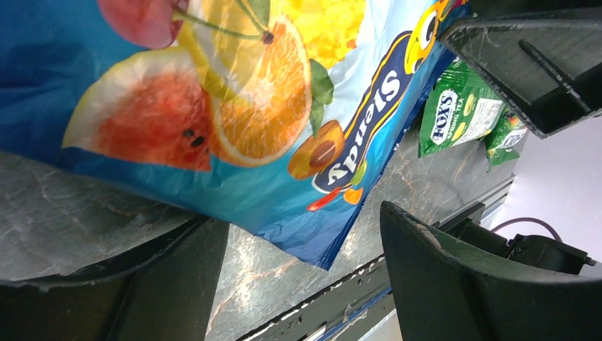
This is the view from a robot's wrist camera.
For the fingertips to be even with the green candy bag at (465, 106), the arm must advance 11.8 centimeters.
